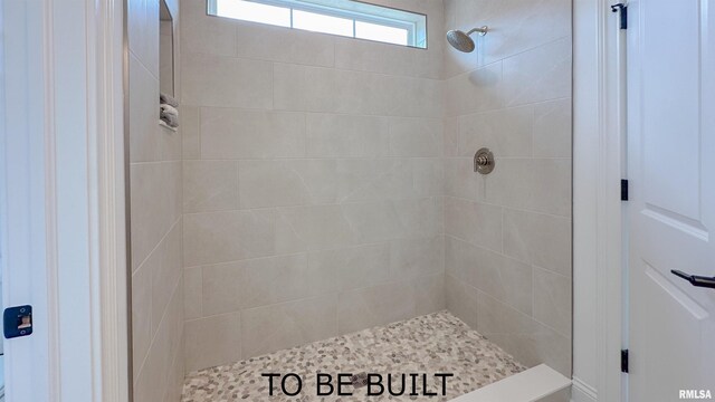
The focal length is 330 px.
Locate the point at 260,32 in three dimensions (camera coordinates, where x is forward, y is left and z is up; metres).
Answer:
(1.80, 0.53, 0.93)

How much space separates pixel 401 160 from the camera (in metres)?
2.21

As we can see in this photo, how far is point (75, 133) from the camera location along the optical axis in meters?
0.62

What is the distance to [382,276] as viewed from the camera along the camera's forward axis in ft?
7.23

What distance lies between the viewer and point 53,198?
0.61m

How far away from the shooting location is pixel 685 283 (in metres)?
0.95

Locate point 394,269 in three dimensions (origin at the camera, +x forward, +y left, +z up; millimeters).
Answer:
(2238, -256, -470)

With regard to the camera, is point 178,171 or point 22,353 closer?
point 22,353

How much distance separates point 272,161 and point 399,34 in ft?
4.08

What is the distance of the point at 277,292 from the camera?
75.8 inches

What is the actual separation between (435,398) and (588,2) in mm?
1884

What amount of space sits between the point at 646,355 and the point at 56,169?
5.94ft

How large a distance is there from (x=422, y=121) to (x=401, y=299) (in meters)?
1.25

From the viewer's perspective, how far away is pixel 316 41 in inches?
76.0

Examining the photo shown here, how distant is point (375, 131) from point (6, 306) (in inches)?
71.6

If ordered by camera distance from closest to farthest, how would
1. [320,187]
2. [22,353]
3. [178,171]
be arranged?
[22,353], [178,171], [320,187]

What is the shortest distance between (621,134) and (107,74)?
1.67 metres

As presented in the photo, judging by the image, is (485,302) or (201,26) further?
(485,302)

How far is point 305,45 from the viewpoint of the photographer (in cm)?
191

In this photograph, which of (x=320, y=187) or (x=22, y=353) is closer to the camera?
(x=22, y=353)

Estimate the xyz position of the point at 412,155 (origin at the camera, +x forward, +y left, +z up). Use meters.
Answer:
(2.24, -0.38, 0.31)

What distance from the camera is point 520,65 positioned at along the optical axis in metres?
1.73

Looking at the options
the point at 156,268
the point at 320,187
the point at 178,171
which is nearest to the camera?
the point at 156,268
